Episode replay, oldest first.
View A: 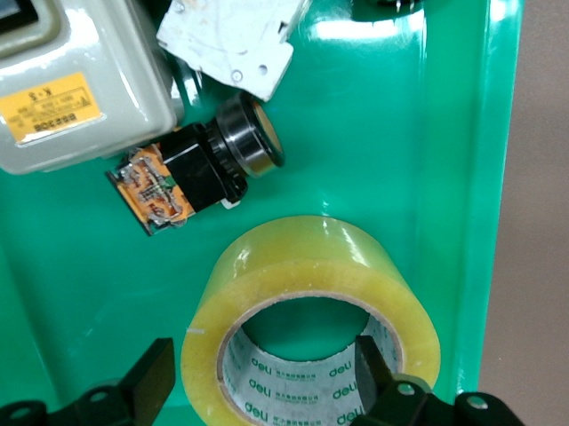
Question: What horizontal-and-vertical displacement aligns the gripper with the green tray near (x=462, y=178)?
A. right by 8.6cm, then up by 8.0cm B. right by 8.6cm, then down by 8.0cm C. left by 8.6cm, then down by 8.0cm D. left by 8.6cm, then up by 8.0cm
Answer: A

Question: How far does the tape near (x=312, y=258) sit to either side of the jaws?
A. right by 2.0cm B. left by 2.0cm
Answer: A

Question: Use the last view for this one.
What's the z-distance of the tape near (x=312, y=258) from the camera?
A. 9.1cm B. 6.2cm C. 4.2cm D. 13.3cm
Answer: D

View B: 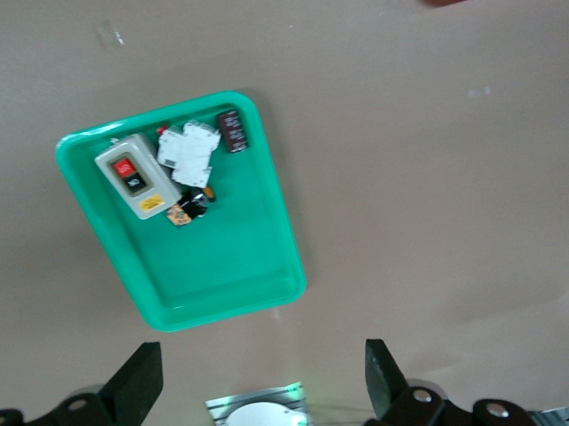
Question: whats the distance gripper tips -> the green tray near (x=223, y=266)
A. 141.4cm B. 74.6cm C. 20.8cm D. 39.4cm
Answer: D

